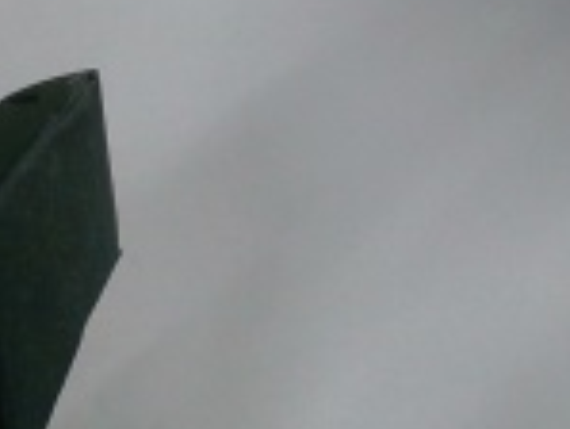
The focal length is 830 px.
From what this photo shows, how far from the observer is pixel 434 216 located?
0.189 metres

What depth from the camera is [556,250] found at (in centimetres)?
19.4

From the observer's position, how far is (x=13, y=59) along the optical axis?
177 millimetres

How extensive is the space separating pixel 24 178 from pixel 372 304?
0.106 metres

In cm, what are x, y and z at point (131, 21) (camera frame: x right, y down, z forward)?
(-3.5, -4.4, 19.0)

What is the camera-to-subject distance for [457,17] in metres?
0.218

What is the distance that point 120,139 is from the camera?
0.176 metres

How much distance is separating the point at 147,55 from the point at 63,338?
0.106m

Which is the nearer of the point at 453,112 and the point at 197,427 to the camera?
the point at 197,427

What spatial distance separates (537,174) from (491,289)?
0.036m

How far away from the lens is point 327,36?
0.204 metres

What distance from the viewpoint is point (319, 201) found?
183 mm

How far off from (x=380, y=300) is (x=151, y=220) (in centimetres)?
5.1

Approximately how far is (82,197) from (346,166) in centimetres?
9.9

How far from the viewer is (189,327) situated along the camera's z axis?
0.535ft

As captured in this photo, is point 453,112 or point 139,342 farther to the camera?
point 453,112

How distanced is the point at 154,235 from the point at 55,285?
79mm

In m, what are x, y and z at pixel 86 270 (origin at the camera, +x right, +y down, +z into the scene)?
(-0.023, 0.006, 0.100)

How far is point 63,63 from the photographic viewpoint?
180 mm

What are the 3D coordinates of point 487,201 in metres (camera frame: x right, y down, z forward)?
(0.048, -0.003, 0.195)
